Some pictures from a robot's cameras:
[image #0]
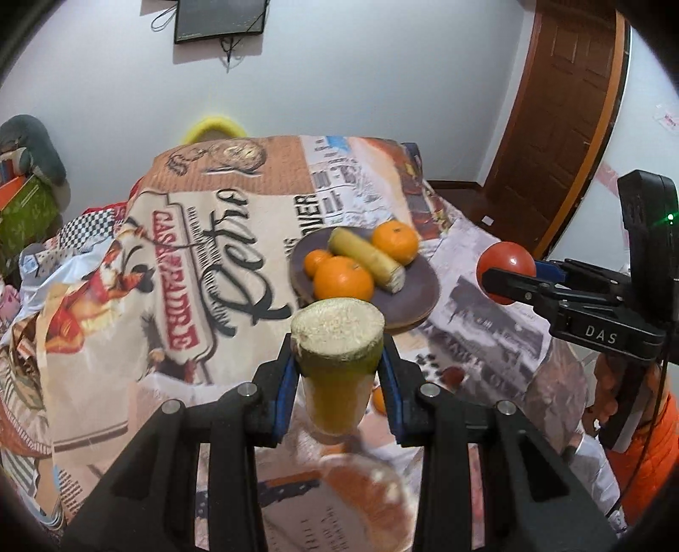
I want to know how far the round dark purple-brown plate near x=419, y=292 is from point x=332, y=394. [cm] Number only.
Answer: 24.3
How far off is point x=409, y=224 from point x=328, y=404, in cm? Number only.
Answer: 38.3
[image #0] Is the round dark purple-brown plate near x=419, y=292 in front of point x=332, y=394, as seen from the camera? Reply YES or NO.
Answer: NO
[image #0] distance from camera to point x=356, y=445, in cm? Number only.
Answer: 18.8
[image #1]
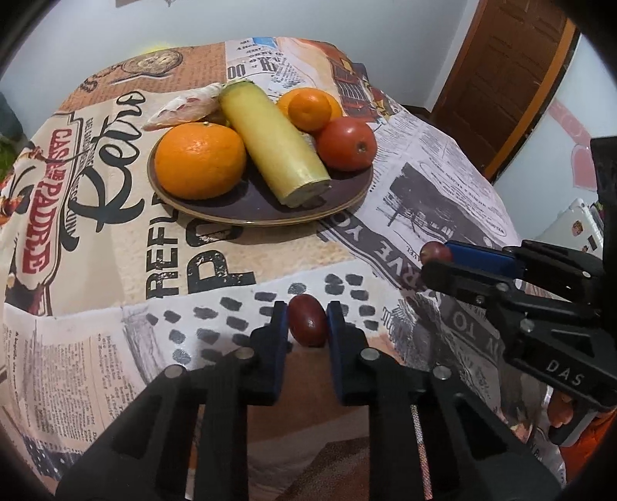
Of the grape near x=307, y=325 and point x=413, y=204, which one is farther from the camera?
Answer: point x=413, y=204
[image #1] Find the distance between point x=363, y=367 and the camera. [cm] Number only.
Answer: 7.3
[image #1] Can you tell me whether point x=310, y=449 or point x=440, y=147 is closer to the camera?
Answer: point x=310, y=449
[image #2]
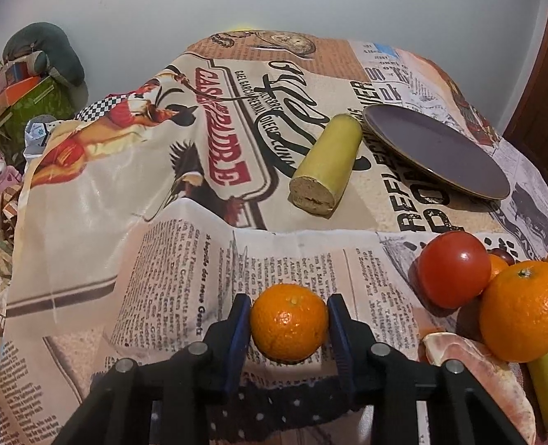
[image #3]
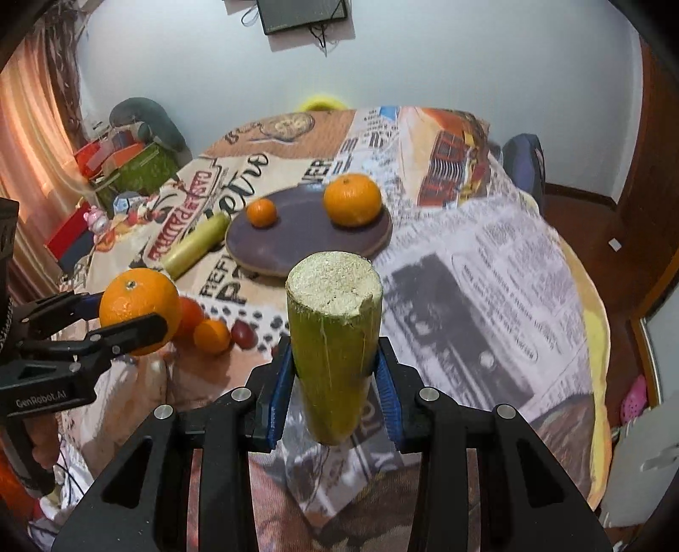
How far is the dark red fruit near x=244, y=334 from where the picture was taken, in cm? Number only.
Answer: 21.0
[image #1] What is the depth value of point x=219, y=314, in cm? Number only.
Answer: 11.9
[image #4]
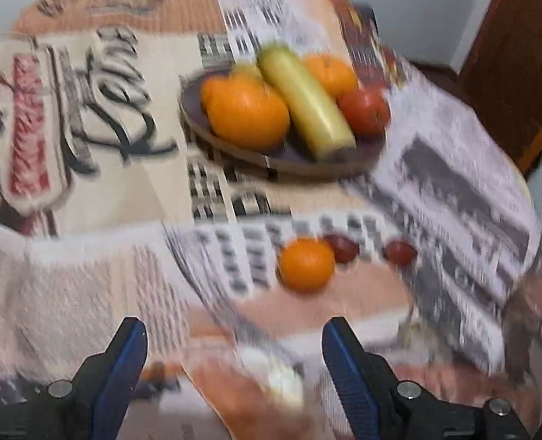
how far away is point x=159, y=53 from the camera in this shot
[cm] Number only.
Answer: 36.4
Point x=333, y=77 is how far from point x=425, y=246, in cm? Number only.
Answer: 17.6
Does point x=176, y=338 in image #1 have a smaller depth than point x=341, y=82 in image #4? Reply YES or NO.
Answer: YES
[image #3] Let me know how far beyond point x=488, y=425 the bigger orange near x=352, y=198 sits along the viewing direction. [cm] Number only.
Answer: 21.1
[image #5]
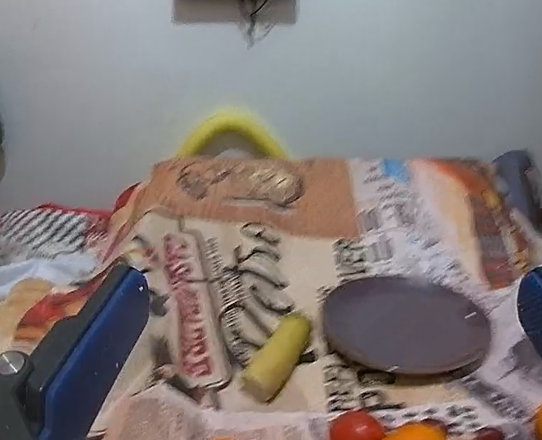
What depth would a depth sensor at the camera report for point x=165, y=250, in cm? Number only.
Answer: 59.8
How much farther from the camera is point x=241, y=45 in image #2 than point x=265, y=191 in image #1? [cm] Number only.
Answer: 20.5
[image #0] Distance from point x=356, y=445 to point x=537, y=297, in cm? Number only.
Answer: 18.0
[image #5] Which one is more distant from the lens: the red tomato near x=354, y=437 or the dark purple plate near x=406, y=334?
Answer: dark purple plate
